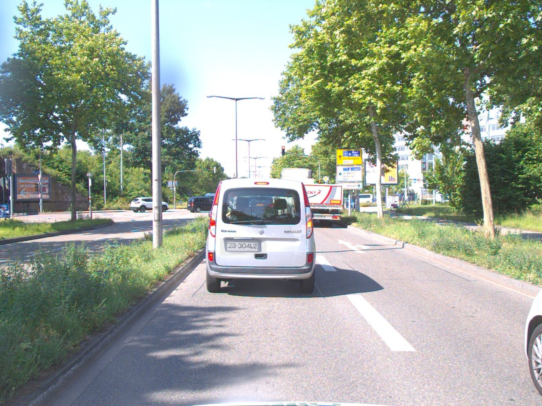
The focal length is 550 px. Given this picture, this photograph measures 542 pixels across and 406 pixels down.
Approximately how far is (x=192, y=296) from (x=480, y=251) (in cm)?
860

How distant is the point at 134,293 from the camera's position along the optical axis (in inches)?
284

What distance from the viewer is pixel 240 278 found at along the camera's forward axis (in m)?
8.01

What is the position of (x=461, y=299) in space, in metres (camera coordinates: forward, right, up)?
(8.54, 2.96, -1.43)

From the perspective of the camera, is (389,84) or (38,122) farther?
(38,122)

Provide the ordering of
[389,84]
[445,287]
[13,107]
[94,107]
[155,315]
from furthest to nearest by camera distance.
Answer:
[94,107] > [13,107] > [389,84] > [445,287] > [155,315]

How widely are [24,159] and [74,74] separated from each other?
38112mm

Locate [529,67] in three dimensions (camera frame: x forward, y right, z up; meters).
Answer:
(13.27, 6.27, 3.13)

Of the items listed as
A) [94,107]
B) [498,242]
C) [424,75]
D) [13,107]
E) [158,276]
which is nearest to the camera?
[158,276]

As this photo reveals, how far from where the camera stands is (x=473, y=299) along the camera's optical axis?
8518 mm

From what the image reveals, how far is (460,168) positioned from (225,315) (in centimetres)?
3695

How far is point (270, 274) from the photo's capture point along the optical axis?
7.98 metres

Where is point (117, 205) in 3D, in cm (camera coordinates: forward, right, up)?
(7060, -1980, -25)

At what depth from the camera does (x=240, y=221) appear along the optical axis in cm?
808

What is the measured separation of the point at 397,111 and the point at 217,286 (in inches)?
822

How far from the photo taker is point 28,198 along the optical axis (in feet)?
208

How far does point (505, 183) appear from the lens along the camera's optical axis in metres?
32.2

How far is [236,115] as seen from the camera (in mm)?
50128

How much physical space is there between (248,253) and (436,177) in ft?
119

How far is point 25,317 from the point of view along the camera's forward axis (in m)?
5.45

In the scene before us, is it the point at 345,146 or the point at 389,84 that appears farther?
the point at 345,146

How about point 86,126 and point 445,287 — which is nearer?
point 445,287

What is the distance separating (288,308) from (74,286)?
116 inches
